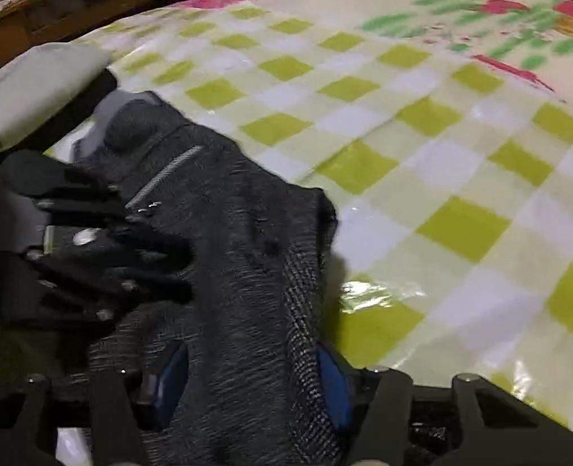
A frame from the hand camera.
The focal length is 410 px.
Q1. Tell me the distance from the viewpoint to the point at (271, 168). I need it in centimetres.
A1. around 35.7 cm

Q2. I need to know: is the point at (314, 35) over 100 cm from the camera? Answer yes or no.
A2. no

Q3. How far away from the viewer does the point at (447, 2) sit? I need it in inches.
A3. around 27.2 in

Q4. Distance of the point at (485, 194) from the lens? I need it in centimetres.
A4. around 30.0 cm

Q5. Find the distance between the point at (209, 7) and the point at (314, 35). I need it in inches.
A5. around 15.7 in

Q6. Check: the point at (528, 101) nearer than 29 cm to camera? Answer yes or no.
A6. no

